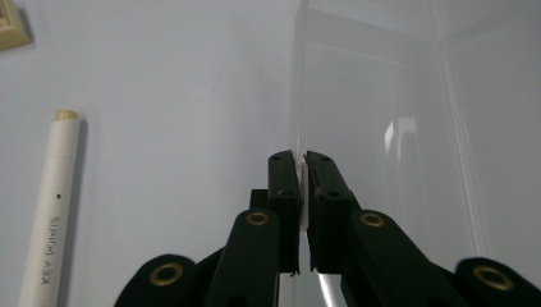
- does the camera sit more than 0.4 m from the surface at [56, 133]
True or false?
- false
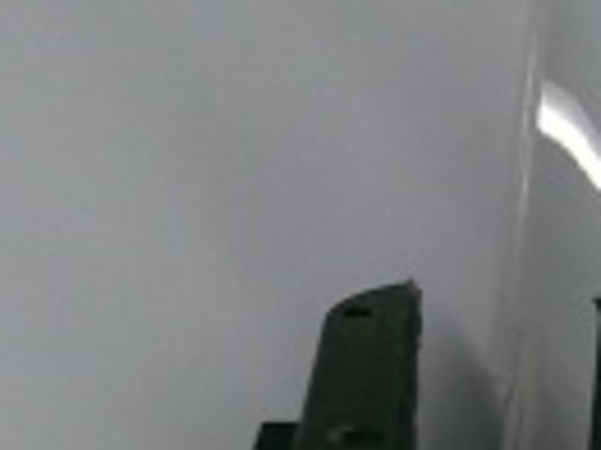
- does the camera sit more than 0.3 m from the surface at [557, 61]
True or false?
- false
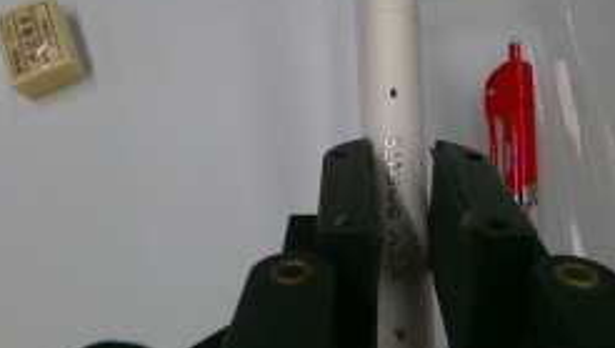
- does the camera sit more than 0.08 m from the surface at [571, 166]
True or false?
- true
